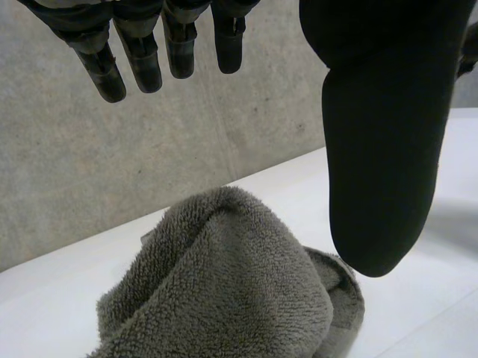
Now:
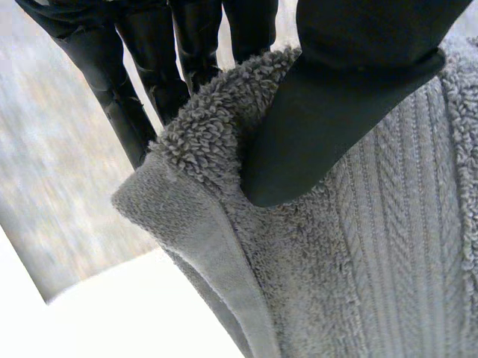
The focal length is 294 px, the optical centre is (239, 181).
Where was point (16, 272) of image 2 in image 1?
out of view
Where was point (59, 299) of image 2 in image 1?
out of view
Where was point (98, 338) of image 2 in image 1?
[44, 320]
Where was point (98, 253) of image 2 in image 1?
[46, 231]
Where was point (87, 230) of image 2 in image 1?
[33, 206]
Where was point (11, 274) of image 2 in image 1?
out of view
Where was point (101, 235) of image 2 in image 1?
[50, 211]
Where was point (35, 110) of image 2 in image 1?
out of view
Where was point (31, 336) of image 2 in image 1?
out of view
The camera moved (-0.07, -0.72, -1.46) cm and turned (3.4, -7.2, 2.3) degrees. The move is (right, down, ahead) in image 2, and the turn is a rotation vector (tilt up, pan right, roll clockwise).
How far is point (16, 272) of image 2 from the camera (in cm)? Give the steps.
In image 1: out of view, so can't triangulate
Estimated depth ≈ 58.0 cm
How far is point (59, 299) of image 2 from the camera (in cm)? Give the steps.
In image 1: out of view, so can't triangulate
Estimated depth ≈ 62.5 cm
